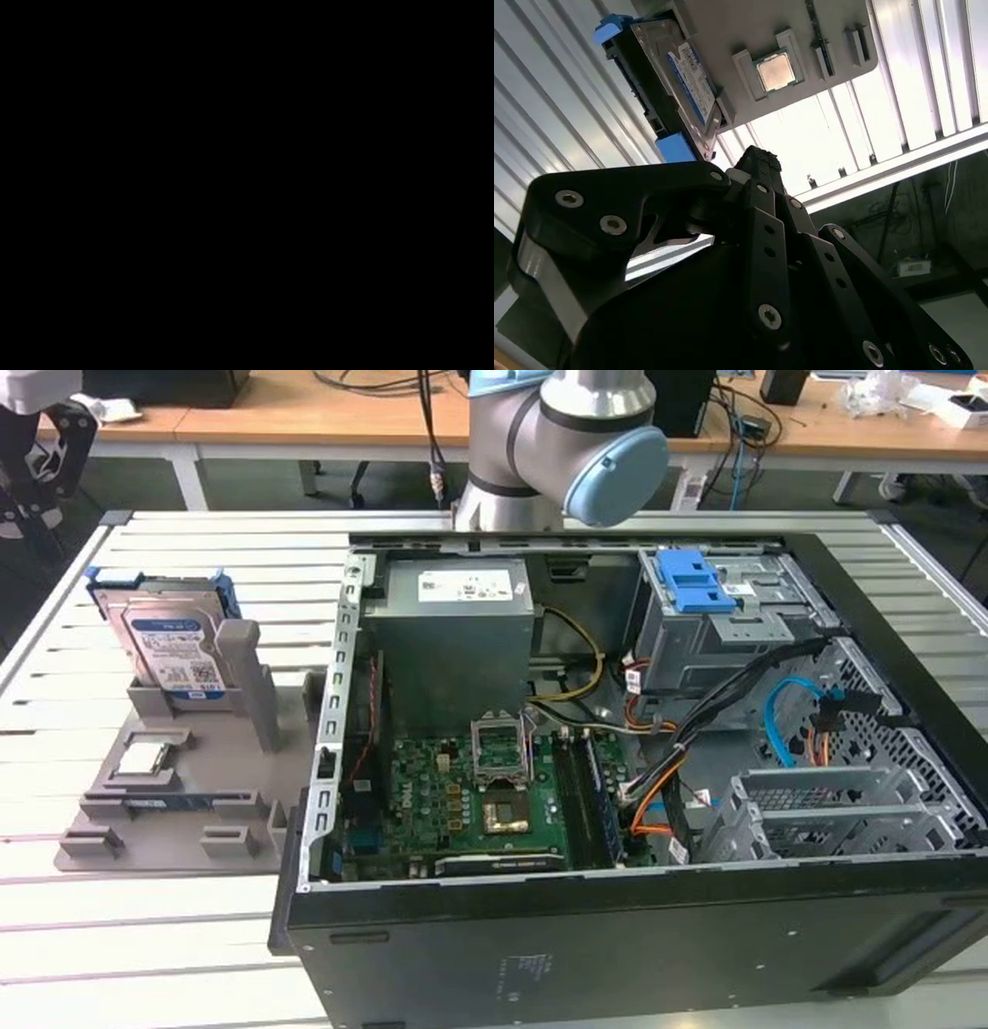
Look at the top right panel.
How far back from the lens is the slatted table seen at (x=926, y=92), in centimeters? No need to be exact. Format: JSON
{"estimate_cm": 34}
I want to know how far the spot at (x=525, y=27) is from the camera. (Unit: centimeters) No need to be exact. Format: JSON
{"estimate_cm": 32}
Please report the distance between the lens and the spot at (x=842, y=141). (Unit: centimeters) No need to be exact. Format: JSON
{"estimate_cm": 37}
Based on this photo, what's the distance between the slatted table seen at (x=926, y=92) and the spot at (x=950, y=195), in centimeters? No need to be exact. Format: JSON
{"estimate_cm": 126}
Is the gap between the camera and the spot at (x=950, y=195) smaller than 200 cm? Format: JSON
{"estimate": true}
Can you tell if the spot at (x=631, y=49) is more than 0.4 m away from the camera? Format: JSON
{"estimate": false}
